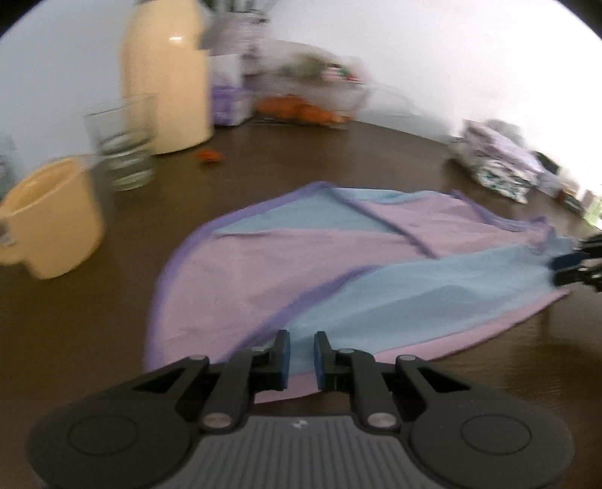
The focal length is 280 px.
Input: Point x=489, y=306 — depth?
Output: 0.210 meters
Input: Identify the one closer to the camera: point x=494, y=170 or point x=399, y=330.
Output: point x=399, y=330
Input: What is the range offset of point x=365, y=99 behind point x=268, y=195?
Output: 0.051 meters
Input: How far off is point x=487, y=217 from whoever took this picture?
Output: 0.318 meters
